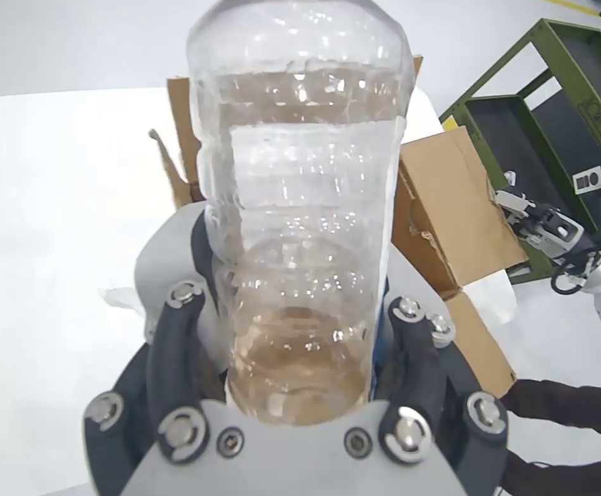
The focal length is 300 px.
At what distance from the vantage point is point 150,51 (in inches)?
48.75

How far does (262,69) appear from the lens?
0.069 meters

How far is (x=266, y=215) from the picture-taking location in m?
0.080

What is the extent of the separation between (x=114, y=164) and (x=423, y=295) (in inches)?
20.91

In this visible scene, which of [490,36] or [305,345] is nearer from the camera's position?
[305,345]

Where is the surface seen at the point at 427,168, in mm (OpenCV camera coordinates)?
(181, -113, 421)

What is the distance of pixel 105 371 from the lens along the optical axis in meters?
0.399

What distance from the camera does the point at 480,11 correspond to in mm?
2247

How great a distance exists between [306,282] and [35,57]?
1.643 metres

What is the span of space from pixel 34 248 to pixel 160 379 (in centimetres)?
48.4

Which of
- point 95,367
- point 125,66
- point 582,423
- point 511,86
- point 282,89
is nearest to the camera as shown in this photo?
point 282,89

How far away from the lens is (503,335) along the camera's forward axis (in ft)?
4.498

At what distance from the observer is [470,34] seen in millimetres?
2099

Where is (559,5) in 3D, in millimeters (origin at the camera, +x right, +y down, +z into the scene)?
(2749, -2543, 2784)

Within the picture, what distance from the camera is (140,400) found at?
2.99 inches

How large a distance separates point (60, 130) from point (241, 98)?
564mm

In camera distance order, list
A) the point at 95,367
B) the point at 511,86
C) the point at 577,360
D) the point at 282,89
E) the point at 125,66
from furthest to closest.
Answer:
the point at 511,86
the point at 577,360
the point at 125,66
the point at 95,367
the point at 282,89

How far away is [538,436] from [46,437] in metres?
1.780

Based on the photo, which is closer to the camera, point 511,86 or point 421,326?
point 421,326

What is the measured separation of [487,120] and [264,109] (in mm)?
1311

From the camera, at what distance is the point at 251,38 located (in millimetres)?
69

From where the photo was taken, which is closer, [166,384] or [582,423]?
[166,384]

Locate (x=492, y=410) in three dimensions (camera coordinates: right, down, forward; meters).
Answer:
(0.048, 0.040, 0.074)
